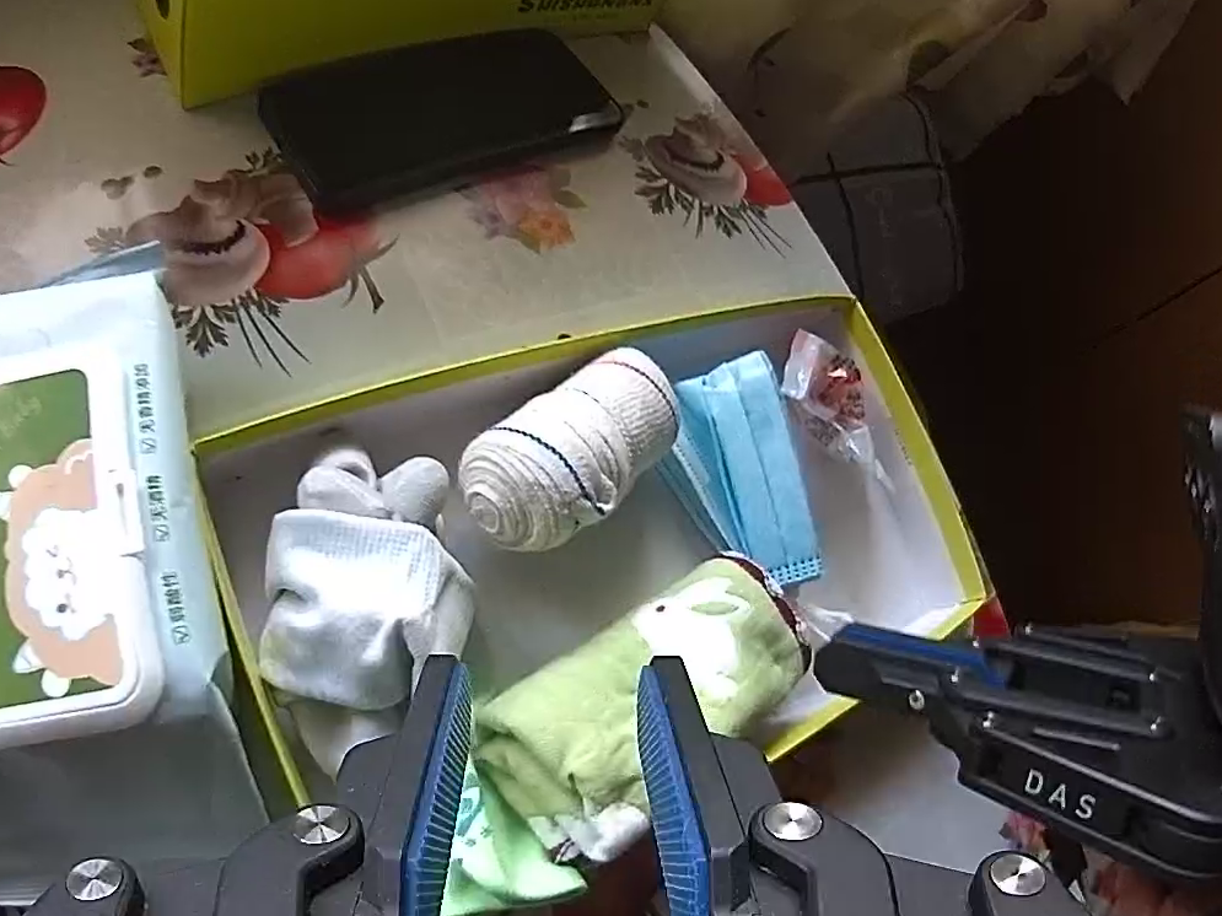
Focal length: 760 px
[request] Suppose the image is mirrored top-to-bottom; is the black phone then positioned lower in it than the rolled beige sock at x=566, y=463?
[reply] yes
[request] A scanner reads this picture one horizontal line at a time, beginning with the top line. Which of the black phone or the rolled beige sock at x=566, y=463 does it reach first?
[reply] the black phone
